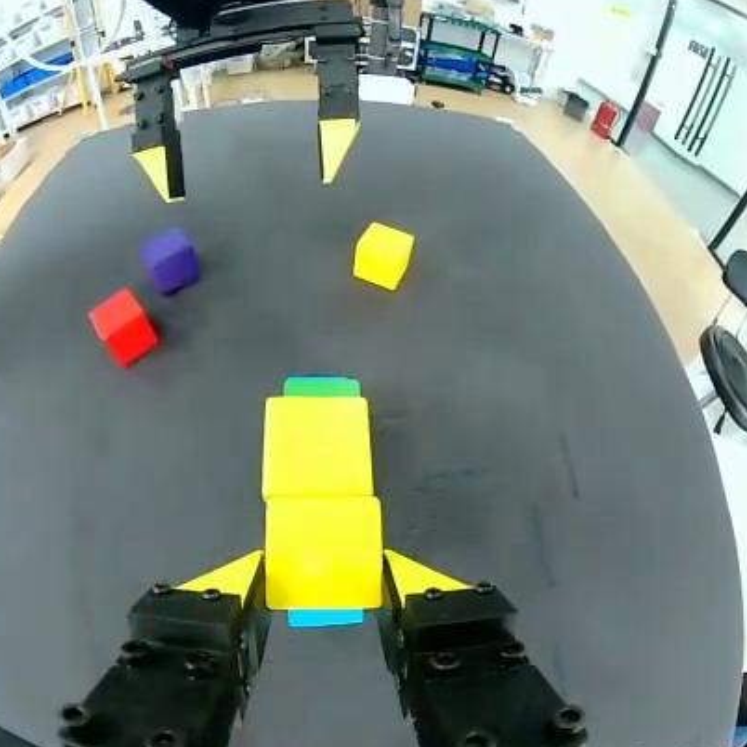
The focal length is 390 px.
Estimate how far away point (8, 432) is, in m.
0.20
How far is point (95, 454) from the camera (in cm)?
19.4
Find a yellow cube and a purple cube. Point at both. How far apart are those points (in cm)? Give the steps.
Yellow cube: at (385, 249), depth ~ 23.5 cm
Purple cube: at (170, 259), depth ~ 22.6 cm
Gap in the image plane ~ 14.0 cm
Depth gap = 23.5 - 22.6 = 0.9 cm
Distance = sqrt(gap in the image plane**2 + depth gap**2) = sqrt(14.0**2 + 0.9**2) = 14.0 cm
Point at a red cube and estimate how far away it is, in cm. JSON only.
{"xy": [121, 320], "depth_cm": 20.0}
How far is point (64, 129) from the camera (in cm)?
213.1
